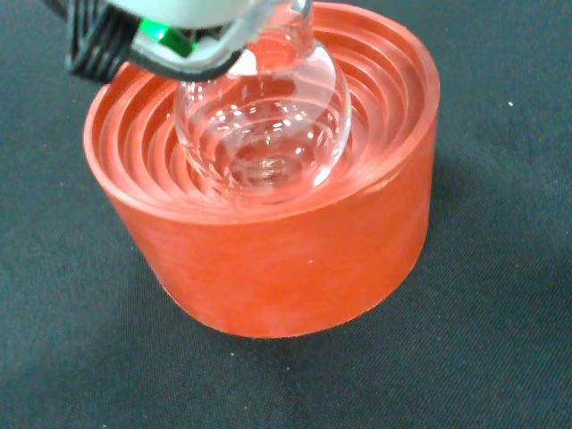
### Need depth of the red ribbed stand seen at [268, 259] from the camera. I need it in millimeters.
It's 127 mm away.

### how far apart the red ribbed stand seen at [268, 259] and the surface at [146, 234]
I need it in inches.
Close to 1.2 in.

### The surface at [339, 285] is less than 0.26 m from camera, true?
Yes

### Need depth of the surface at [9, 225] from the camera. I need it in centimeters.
About 20.1 cm from the camera.

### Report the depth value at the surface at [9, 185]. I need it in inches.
8.5 in from the camera.

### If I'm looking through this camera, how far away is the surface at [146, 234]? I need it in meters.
Somewhere near 0.134 m.

